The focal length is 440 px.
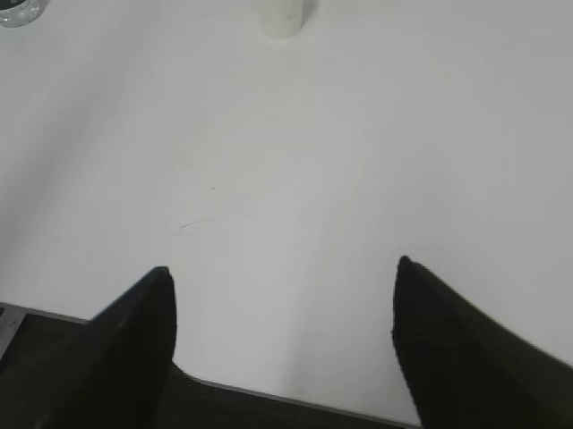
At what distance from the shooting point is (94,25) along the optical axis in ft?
1.843

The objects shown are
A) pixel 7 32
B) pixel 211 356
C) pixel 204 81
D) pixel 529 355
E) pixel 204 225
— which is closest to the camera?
pixel 529 355

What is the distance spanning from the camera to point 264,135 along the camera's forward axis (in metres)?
0.440

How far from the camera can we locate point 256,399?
304 mm

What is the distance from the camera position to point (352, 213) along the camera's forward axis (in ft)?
1.257

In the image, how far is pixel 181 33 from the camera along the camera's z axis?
1.781 feet

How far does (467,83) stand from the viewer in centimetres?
46.7

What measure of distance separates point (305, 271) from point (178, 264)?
105mm

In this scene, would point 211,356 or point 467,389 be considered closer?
point 467,389

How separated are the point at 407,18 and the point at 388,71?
10.0 centimetres

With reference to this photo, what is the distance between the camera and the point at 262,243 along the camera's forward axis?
371 mm

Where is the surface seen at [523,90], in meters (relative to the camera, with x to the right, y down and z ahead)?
(0.241, -0.111, 0.456)

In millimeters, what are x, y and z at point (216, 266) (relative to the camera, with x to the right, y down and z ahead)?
(-59, 56, 361)

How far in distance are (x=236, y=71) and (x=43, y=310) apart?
1.009 ft

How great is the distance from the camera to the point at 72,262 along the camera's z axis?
370mm

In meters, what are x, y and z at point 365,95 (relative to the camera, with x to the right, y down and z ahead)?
(0.082, -0.109, 0.466)

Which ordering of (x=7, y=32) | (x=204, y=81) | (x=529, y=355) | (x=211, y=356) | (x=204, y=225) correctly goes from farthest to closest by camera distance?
(x=7, y=32) → (x=204, y=81) → (x=204, y=225) → (x=211, y=356) → (x=529, y=355)

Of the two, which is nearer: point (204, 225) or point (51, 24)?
point (204, 225)

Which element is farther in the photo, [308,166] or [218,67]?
[218,67]

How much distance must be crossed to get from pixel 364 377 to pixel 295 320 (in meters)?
0.063

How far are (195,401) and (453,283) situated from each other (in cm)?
20.9

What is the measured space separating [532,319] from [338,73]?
0.305 m

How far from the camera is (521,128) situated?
428mm
